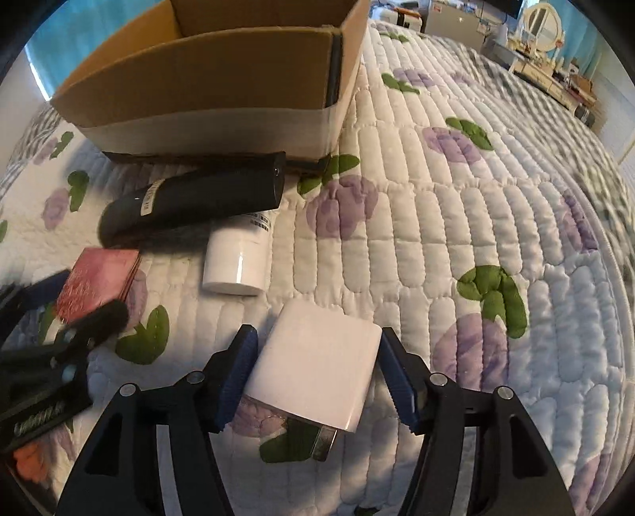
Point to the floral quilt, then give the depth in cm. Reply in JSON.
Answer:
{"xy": [457, 246], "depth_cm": 11.5}

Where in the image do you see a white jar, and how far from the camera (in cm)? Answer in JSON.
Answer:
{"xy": [238, 258], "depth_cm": 12.0}

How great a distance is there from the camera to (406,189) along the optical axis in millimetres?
131

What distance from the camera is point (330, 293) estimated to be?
4.93 inches

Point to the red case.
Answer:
[99,284]

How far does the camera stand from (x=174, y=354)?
0.120m

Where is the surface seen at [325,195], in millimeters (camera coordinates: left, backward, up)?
(-5, -144, 43)

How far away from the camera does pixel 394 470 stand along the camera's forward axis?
0.295ft

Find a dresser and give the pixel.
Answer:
[556, 76]

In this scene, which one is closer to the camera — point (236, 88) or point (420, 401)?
point (420, 401)

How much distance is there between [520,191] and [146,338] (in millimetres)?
254

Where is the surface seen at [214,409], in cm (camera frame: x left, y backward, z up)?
(3.2, -6.1, -4.4)

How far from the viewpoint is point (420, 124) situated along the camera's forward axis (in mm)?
154

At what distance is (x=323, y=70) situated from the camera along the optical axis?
74 millimetres

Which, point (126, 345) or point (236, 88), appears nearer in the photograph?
point (236, 88)

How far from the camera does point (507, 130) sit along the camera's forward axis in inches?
5.87

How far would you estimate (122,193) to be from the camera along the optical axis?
15.8 centimetres

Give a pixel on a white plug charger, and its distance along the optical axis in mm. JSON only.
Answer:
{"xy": [318, 371], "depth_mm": 91}

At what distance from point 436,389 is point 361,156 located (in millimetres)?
138

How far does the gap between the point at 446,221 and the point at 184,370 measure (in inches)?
6.66

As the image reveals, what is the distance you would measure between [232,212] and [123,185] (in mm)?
150
